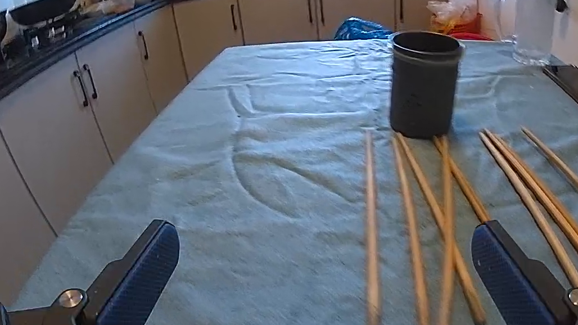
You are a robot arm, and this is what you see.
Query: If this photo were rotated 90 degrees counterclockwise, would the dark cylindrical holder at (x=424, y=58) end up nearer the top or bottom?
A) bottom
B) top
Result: B)
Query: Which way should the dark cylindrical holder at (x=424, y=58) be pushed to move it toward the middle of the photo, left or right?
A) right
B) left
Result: B)
